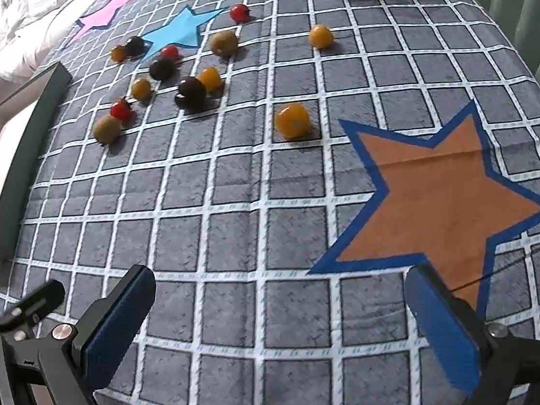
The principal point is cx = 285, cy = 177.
**Question:** How is the orange star positioned relative to the camera? Give its x, y, z in inches, where the axes are x forward, y left, z up.
**Answer:** (6.1, -3.7, -0.5)

